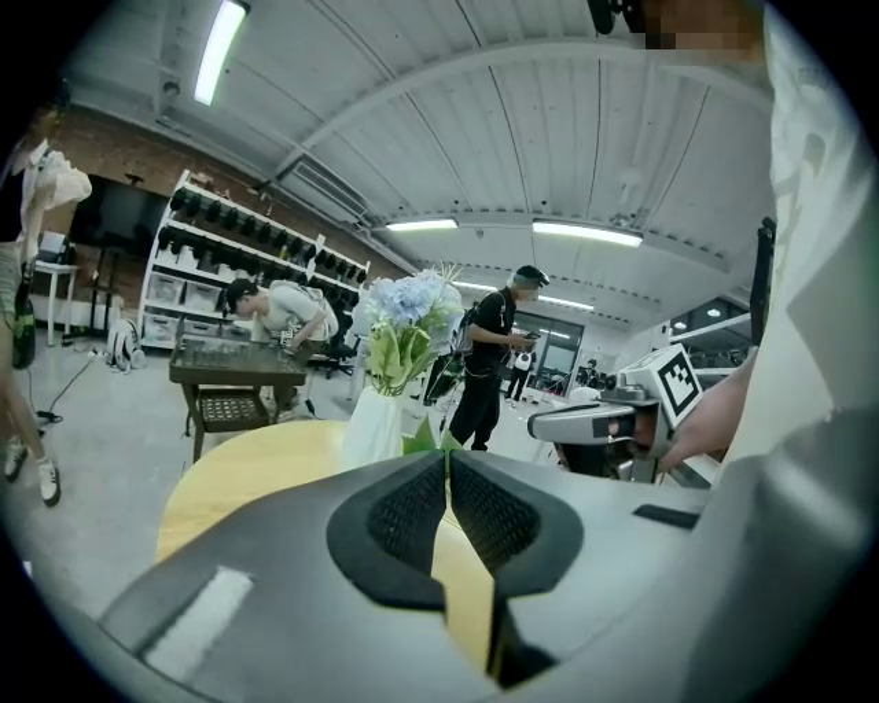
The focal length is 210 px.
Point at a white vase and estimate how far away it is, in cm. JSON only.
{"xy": [371, 423], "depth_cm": 21.1}
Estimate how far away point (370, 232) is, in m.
3.556
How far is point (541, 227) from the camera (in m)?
1.994
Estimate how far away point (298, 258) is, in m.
2.485
